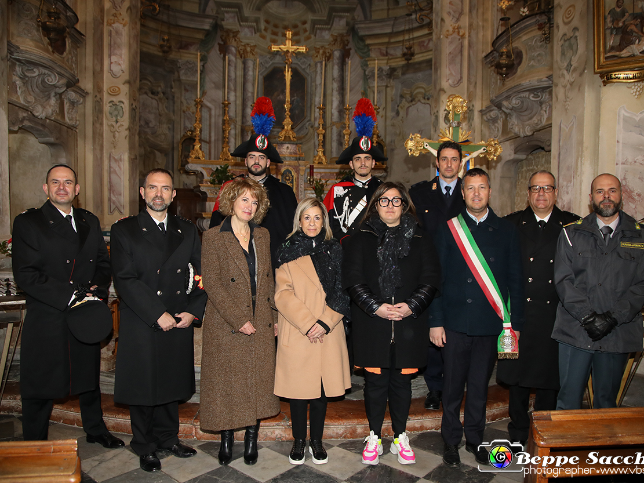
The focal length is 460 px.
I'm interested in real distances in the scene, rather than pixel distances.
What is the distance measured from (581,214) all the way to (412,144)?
208 centimetres

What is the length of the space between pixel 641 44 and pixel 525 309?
3279 mm

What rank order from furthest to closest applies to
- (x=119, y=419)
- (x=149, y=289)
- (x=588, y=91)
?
(x=588, y=91), (x=119, y=419), (x=149, y=289)

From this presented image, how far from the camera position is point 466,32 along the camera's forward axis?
754 centimetres

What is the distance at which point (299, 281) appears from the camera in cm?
285

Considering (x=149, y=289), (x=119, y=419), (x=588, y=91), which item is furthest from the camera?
(x=588, y=91)

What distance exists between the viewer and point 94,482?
2754 millimetres

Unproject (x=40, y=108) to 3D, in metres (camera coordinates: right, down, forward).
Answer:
(-3.73, -1.76, 6.16)

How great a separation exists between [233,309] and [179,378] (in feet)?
1.96

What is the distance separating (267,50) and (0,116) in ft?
28.3

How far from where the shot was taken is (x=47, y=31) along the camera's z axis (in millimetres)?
6043

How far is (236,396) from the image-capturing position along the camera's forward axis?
2.80m

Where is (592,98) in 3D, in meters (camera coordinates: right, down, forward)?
(2.93, -1.55, 4.93)

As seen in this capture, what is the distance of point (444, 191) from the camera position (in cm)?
355

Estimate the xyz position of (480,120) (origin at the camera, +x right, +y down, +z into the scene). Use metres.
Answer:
(2.64, -2.01, 7.60)

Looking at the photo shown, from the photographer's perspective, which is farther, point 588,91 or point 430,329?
point 588,91

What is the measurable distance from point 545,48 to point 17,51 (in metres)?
6.62

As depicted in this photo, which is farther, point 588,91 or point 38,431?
point 588,91

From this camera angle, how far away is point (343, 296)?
2893 millimetres

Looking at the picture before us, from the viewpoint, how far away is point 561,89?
17.7ft

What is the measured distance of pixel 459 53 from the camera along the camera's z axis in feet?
24.8

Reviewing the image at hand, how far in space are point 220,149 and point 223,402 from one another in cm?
1003

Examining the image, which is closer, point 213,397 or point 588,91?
point 213,397
